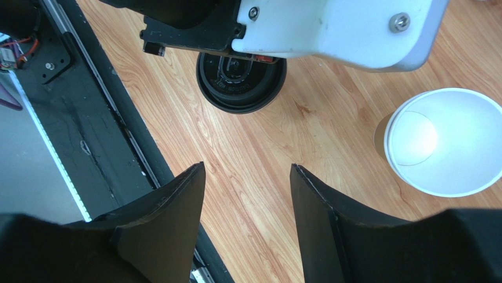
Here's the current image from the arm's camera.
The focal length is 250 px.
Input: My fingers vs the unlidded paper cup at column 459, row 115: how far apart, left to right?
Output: 17.0 cm right.
